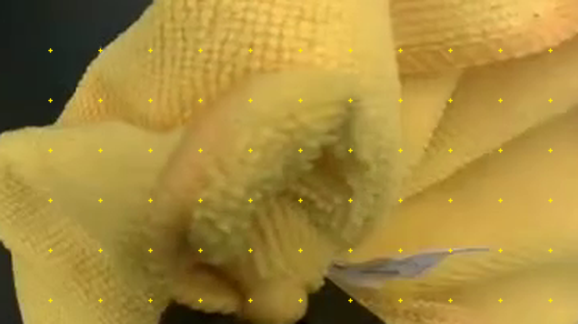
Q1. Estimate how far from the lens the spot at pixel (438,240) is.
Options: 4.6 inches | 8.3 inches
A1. 4.6 inches

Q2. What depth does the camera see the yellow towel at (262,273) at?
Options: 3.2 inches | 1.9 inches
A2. 3.2 inches

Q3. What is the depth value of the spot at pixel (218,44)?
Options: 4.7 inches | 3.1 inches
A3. 3.1 inches

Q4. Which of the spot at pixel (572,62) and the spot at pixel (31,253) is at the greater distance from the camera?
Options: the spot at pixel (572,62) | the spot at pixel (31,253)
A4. the spot at pixel (572,62)

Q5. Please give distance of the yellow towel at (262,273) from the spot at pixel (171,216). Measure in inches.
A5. 0.6 inches

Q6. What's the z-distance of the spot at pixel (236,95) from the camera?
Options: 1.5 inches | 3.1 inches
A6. 3.1 inches

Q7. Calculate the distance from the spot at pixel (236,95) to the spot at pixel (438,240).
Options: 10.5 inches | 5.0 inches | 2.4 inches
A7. 2.4 inches

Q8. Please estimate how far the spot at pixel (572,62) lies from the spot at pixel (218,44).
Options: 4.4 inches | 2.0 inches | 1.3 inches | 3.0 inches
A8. 3.0 inches

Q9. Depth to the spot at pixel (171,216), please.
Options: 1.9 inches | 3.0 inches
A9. 3.0 inches

